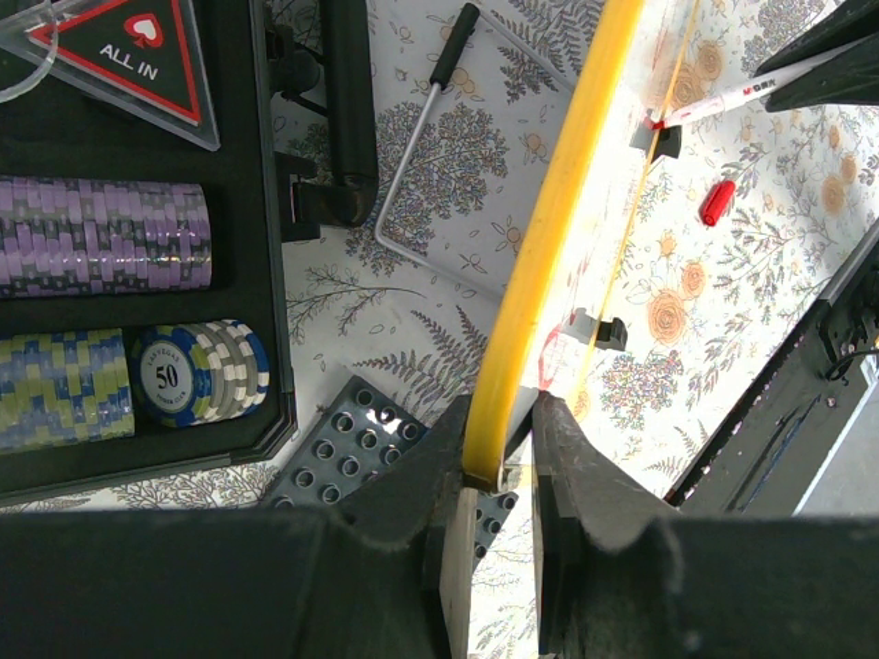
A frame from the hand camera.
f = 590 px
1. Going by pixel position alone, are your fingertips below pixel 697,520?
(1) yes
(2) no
2
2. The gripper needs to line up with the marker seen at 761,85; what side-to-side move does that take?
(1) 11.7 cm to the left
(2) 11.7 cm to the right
2
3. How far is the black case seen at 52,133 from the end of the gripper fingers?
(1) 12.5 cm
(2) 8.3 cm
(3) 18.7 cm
3
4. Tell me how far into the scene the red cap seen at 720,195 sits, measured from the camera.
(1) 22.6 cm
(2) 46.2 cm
2
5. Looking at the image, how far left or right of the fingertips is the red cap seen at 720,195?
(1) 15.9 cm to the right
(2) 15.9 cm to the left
1
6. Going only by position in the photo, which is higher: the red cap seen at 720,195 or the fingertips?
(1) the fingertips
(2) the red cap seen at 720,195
2
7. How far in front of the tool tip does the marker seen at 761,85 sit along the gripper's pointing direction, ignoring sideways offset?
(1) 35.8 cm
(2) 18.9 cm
2
